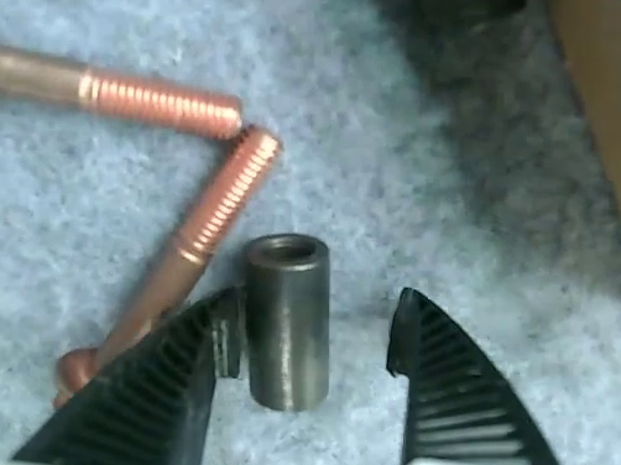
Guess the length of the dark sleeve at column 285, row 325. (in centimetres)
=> about 3.6 cm
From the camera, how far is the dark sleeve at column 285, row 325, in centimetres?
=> about 10.7 cm
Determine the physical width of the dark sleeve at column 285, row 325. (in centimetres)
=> about 1.6 cm
